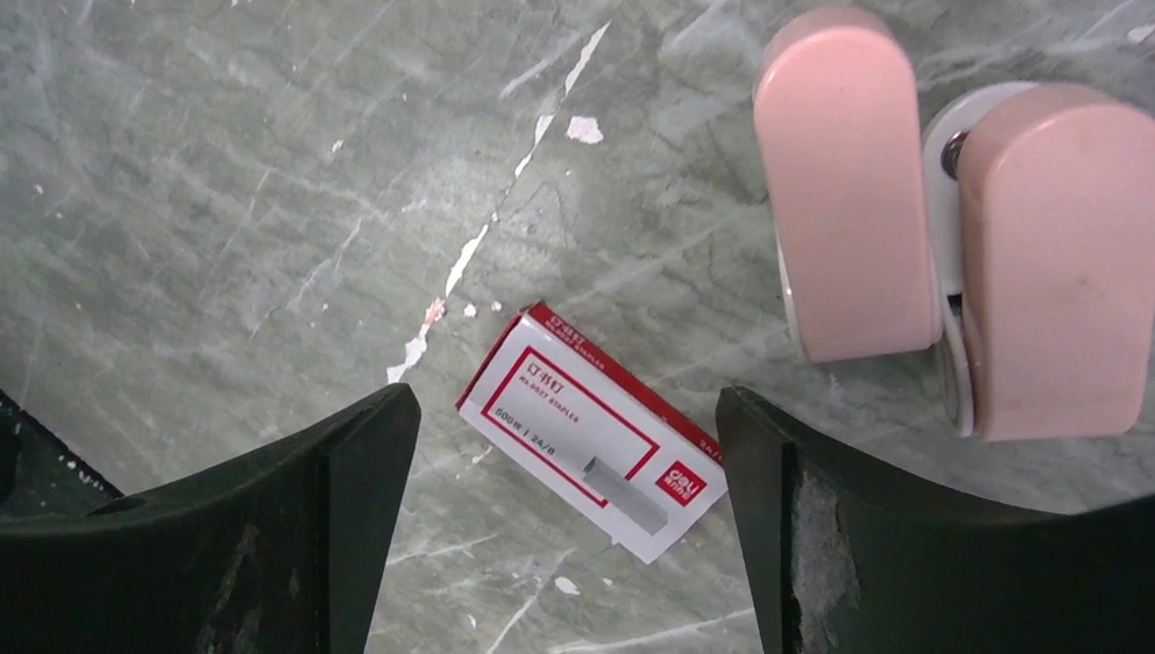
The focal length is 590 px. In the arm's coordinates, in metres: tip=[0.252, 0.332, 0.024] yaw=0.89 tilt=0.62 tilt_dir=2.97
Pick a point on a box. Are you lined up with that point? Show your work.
Box: at (555, 402)
Going straight down, the gripper lands at: (571, 391)
Gap right in the image ≈ -0.005 m
Gap up in the image ≈ -0.004 m
Image right, in the arm's axes = (cos(yaw), sin(yaw)) = (cos(0.89), sin(0.89)) = (0.629, 0.777)
Image up, in the arm's axes = (-sin(yaw), cos(yaw)) = (-0.777, 0.629)
Move = gap right × image right + gap up × image up = -0.005 × (0.629, 0.777) + (-0.004) × (-0.777, 0.629) = (0.000, -0.006) m
Target = tip + move = (0.252, 0.332) + (0.000, -0.006) = (0.252, 0.326) m
Distance to move = √(0.000² + (-0.006)²) = 0.006 m
Lined up (within 0.02 m)? 0.006 < 0.02, so yes
